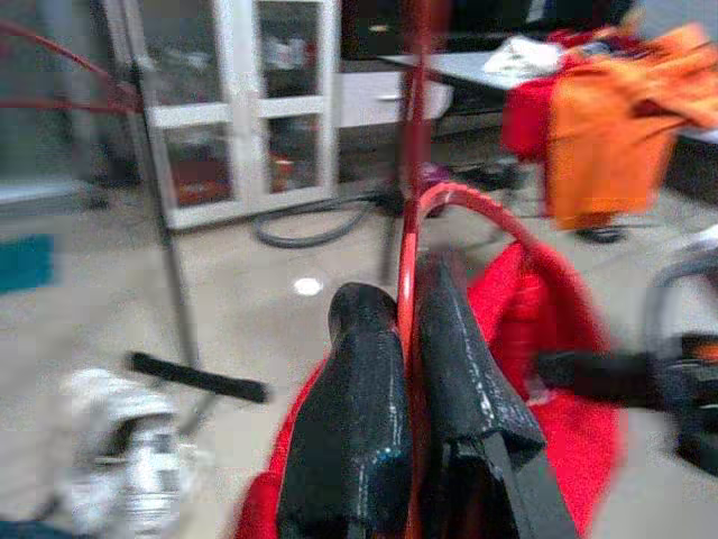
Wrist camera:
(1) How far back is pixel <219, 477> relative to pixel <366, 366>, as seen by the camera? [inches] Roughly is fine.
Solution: Roughly 33 in.
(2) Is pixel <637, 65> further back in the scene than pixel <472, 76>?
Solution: No.
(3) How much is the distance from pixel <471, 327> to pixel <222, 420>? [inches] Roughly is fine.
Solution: Roughly 41 in.
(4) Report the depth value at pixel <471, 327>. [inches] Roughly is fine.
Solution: Roughly 3 in.
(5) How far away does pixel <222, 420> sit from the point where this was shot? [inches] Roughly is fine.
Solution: Roughly 40 in.
